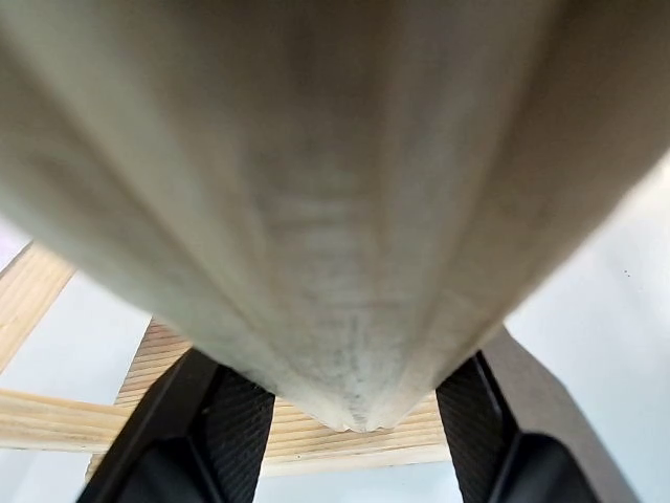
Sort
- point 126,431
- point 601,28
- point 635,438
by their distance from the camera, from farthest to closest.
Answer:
point 635,438, point 126,431, point 601,28

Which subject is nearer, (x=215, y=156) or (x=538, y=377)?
(x=215, y=156)

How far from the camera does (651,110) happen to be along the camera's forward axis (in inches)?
1.29

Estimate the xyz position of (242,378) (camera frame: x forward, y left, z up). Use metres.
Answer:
(0.069, 0.022, -0.023)

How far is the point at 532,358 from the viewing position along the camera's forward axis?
0.209 feet

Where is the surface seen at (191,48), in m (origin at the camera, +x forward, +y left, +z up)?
(0.031, 0.015, 0.022)

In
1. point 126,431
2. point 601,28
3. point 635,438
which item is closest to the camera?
point 601,28

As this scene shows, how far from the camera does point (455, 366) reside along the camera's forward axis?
0.224 feet

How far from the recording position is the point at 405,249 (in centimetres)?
4.3

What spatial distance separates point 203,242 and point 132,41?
22 mm

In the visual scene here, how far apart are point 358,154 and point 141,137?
24 millimetres

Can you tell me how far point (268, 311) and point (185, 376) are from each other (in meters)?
0.026

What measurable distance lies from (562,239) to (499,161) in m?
0.016

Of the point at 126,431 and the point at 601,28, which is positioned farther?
the point at 126,431

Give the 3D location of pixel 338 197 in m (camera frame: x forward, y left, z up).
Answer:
(0.038, 0.001, 0.009)

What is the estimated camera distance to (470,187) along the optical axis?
3.8cm

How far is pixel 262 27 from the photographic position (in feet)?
0.098

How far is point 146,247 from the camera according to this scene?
4.4cm

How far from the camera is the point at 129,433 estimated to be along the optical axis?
54 mm

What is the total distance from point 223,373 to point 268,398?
2.2cm

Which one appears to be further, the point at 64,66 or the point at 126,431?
the point at 126,431

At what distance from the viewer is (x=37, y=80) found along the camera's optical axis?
32 millimetres

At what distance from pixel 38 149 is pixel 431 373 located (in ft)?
0.236
